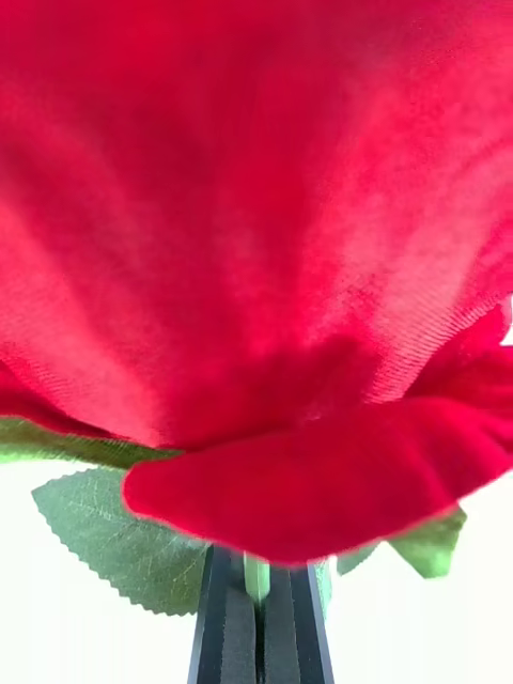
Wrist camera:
Prompt: Depth of the spot at 59,623 from the viewer? Answer in a sentence.
Response: Relative to the camera, the spot at 59,623 sits at a depth of 27.3 centimeters.

Prompt: Tell me the distance between the camera and the spot at 62,667. Answer in a sentence.
Response: From where the picture was taken, the spot at 62,667 is about 26.8 centimeters away.

Prompt: Range to the spot at 482,553? Answer in a sentence.
Response: From the viewpoint of this photo, the spot at 482,553 is 35.9 centimeters away.

Prompt: Depth to the spot at 135,666, please. Answer in a sentence.
Response: The estimated depth of the spot at 135,666 from the camera is 27.8 centimeters.

